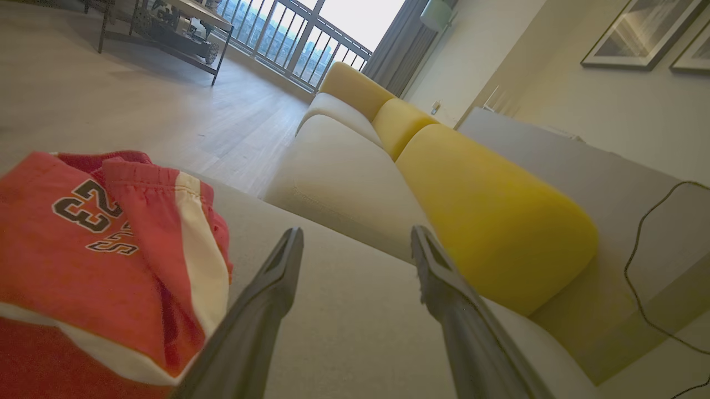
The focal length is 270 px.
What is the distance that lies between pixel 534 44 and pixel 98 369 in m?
2.38

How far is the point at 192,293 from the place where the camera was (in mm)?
165

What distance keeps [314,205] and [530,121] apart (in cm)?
168.0

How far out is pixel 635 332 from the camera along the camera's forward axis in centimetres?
71.9

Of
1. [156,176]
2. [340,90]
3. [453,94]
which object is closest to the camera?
[156,176]

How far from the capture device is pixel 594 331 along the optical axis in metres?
0.73

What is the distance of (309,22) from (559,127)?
10.546 feet

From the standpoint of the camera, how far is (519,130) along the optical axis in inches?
54.19

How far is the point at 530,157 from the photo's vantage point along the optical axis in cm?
123.5

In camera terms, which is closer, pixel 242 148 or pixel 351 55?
pixel 242 148

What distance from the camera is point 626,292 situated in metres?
0.71

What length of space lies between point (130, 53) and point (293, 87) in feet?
6.85

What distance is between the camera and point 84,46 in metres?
1.42

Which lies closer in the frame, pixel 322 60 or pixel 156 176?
pixel 156 176

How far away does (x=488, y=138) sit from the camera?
5.174ft

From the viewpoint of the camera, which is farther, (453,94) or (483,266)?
(453,94)

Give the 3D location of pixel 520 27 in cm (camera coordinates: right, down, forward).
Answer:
(109.7, -122.7, 175.4)

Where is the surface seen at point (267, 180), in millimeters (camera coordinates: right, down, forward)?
(-434, -151, 1336)

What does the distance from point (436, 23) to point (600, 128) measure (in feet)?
7.41

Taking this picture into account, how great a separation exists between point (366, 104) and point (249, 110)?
3.976 feet

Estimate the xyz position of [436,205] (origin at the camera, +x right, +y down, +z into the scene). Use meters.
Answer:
(0.334, -0.026, 1.122)

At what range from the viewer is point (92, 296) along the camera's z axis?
0.14 metres

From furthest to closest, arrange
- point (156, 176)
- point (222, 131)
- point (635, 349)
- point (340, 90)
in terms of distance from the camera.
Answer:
point (340, 90)
point (222, 131)
point (635, 349)
point (156, 176)
